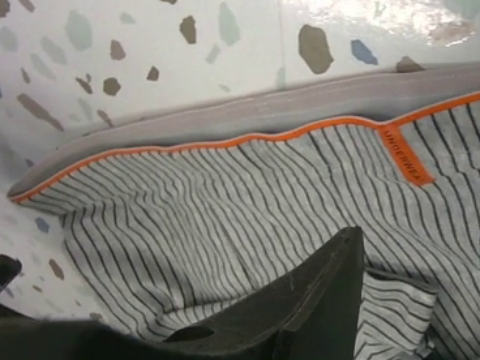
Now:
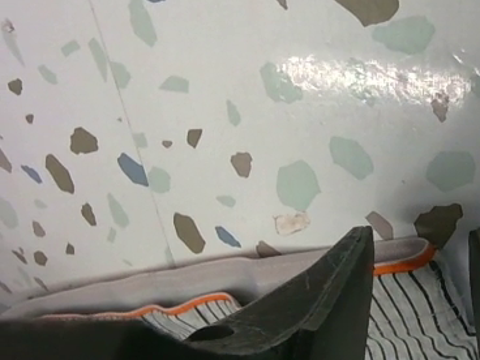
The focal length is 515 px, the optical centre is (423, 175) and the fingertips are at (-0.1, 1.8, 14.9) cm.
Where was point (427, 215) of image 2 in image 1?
out of view
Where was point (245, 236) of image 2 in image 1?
[387, 51]
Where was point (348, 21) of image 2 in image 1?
out of view
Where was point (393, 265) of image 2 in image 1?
out of view
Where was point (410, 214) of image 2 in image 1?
out of view
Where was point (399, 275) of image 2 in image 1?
out of view
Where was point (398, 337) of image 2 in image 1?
out of view
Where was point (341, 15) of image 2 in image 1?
out of view
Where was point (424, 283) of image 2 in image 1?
out of view
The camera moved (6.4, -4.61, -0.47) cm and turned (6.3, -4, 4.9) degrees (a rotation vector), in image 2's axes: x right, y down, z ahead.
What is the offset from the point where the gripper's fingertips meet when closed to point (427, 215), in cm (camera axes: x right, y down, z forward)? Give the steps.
In image 1: out of view, so can't triangulate
Depth ≈ 15.5 cm
Right of the camera = (x - centre x) · depth / focal length = (427 - 423) · 15.5 / 515 = 0.1 cm
Down from the camera = (y - centre y) · depth / focal length = (215 - 175) · 15.5 / 515 = 1.2 cm
From the fingertips = (right, down, depth) - fingertips = (0.1, 1.2, 15.5) - (-0.1, 1.8, 14.9) = (0.2, -0.6, 0.6) cm
If I closed now, would that point be between the fingertips? maybe
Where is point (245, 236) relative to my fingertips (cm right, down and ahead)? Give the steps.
In image 1: (387, 51)
Lens distortion: small
Corrected for the turn = (387, 51) rotated by (-6.3, 4, -4.9) degrees = (416, 112)
Parallax in x = 416 - 245 = 171 px
Pixels from centre = 416 - 423 = -7 px
Depth = (focal length · move right - pixels from centre · move ahead) / parallax = (515 · 6.4 - (-7) · (-0.47)) / 171 = (3296 - 3.29) / 171 = 3292.71 / 171 = 19.3 cm
Right of the camera = (x - centre x) · depth / focal length = (245 - 423) · 19.3 / 515 = -6.7 cm
Down from the camera = (y - centre y) · depth / focal length = (236 - 175) · 19.3 / 515 = 2.3 cm
From the fingertips = (right, down, depth) - fingertips = (-6.7, 2.3, 19.3) - (-0.1, 1.8, 14.9) = (-6.6, 0.5, 4.4) cm
If I closed now, would that point be between the fingertips? no
